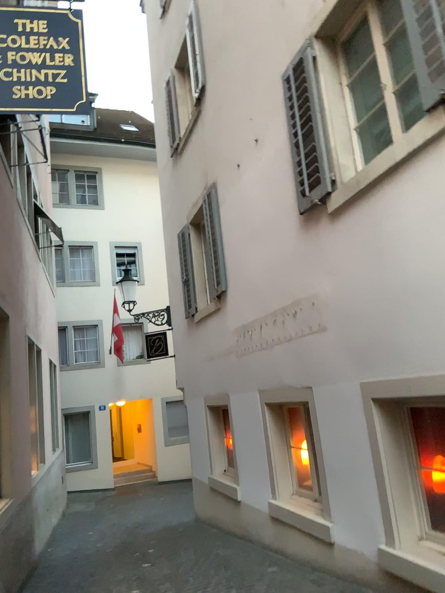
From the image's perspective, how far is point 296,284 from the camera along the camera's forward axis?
15.1 ft

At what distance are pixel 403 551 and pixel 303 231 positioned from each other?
2612 mm

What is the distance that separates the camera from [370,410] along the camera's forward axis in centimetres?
362

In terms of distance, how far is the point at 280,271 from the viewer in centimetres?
487

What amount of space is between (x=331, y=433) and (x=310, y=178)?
218 cm

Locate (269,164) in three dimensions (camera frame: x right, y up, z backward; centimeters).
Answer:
(48, 127, -498)

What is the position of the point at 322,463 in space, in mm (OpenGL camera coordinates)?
(898, -1545, -4414)

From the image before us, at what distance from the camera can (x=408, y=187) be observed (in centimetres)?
316

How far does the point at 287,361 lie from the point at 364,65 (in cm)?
272

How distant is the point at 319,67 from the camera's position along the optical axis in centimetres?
416

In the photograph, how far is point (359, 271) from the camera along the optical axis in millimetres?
3703

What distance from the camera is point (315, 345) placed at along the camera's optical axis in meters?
4.41

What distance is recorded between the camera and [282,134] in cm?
469

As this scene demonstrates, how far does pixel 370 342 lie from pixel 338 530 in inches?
66.9

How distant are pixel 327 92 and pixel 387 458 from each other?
2929 millimetres

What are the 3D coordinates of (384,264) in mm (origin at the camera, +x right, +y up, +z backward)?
(1125, 180, -3412)

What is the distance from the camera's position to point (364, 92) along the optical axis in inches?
156
